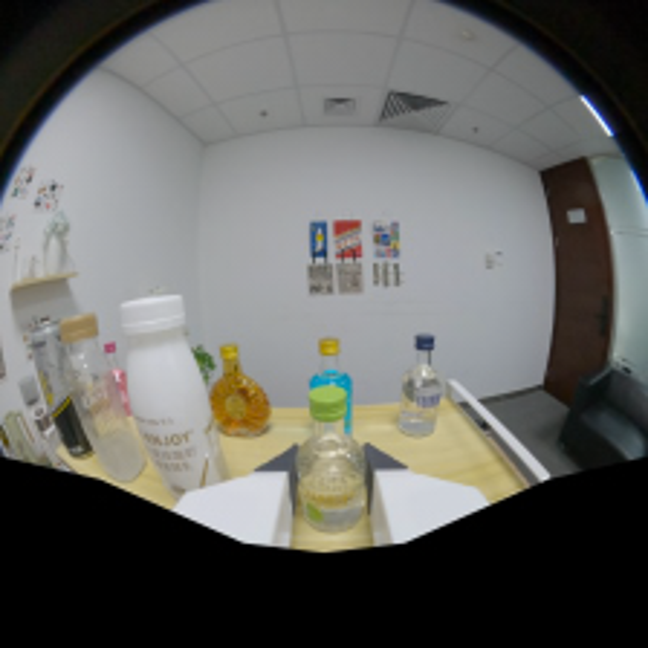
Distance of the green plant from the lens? 133.1 centimeters.
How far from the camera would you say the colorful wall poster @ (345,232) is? 180.9 centimeters.
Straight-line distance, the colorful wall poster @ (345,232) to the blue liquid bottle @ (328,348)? 175.7 centimeters.
